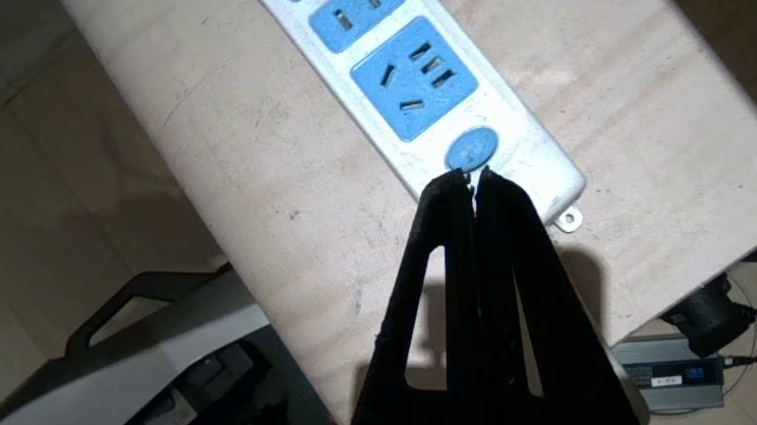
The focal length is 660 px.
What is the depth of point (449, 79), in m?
0.241
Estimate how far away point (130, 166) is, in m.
1.052
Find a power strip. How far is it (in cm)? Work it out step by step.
Location: (435, 108)
Edges: (344, 108), (453, 18)
Span in the image = √((453 − 344)² + (108 − 18)²) = 141 px
Real span ≈ 5.2 cm
Distance from the camera = focal length × real span / span in the image = 660 × 5.2 / 141 = 24.3 cm
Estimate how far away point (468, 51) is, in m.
0.242
